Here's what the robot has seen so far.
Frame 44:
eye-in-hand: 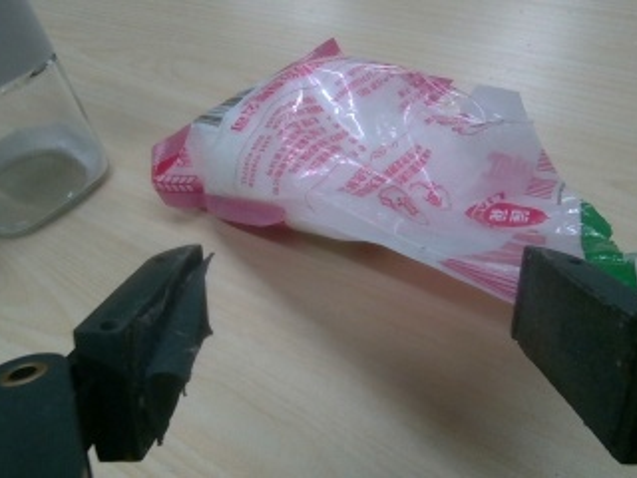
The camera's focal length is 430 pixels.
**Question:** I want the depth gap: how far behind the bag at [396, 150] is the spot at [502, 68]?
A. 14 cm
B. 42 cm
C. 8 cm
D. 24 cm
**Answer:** A.

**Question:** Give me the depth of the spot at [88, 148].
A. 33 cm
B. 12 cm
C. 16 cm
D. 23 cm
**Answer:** D.

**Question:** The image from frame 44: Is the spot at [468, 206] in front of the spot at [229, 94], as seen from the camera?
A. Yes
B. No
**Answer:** A.

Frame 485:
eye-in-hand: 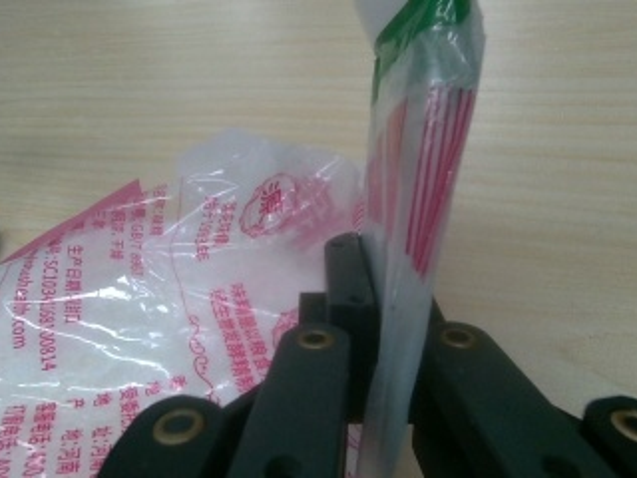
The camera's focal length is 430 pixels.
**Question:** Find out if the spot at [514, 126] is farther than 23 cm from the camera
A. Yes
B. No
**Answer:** B.

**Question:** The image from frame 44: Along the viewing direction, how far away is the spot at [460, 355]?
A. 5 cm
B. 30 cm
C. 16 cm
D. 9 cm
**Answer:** C.

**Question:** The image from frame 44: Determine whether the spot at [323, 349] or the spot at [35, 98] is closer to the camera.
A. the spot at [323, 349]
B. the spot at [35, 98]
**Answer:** A.

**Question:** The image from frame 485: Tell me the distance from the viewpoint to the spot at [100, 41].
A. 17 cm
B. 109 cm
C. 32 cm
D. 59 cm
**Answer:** C.

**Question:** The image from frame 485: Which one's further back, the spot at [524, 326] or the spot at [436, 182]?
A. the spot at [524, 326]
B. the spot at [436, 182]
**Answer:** A.

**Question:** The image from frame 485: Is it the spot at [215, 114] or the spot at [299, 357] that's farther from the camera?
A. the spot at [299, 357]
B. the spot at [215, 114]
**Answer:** B.

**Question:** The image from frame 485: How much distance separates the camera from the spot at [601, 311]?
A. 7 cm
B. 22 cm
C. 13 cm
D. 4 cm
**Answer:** C.

